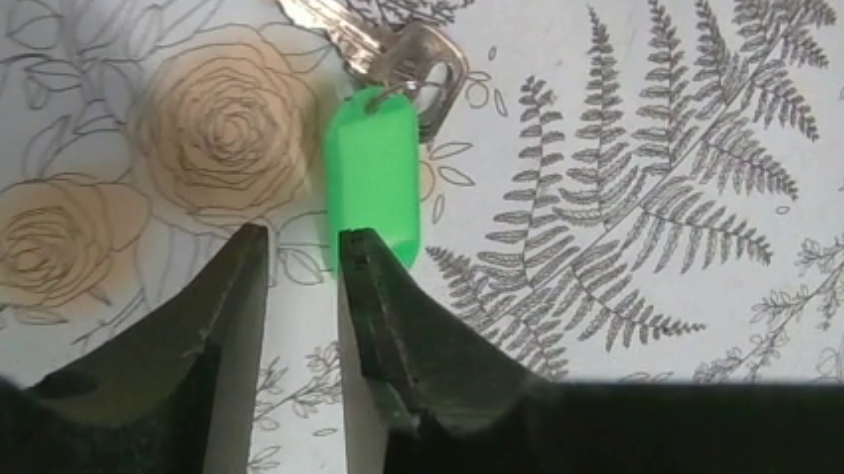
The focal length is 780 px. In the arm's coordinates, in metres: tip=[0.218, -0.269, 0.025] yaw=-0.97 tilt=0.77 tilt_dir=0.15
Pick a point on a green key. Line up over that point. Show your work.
Green key: pixel (372, 141)
Where the gripper would land: (270, 221)
Error right in the picture ≈ 0.018 m
Error up in the picture ≈ 0.017 m
Picture right, in the arm's axes = (cos(yaw), sin(yaw)) = (cos(-0.97), sin(-0.97)) = (0.565, -0.825)
Picture up, in the arm's axes = (-sin(yaw), cos(yaw)) = (0.825, 0.565)
Move = error right · picture right + error up · picture up = 0.018 · (0.565, -0.825) + 0.017 · (0.825, 0.565) = (0.024, -0.005) m
Target = tip + move = (0.218, -0.269) + (0.024, -0.005) = (0.242, -0.274) m
Distance to move = √(0.024² + (-0.005)²) = 0.025 m
Lined up already (within 0.02 m)? 0.025 ≥ 0.02, so no
